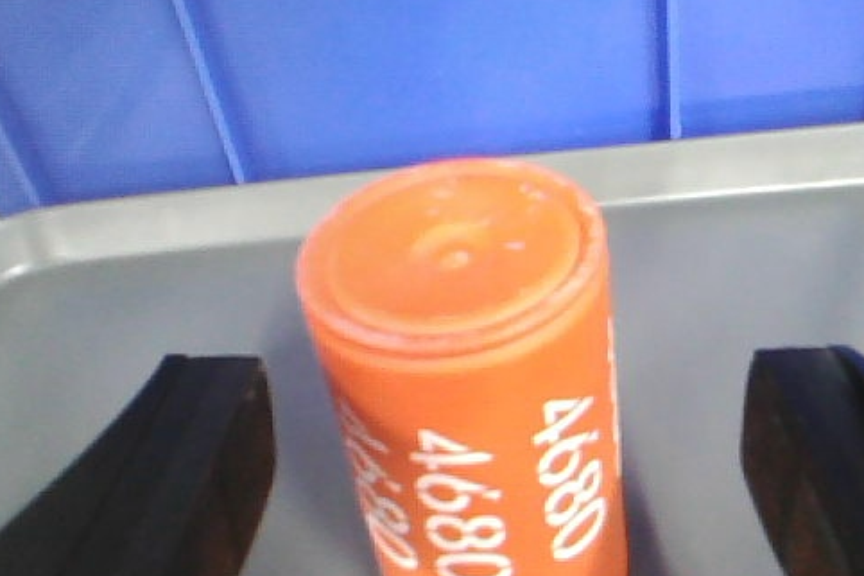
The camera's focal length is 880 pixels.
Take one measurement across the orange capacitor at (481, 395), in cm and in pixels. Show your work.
True span ≈ 4.2 cm
Opposite edges: (334, 405), (615, 387)
Span in the image = √((615 - 334)² + (405 - 387)²) = 282 px
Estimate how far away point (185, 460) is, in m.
0.085
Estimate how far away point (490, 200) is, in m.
0.139
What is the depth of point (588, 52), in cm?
26.9
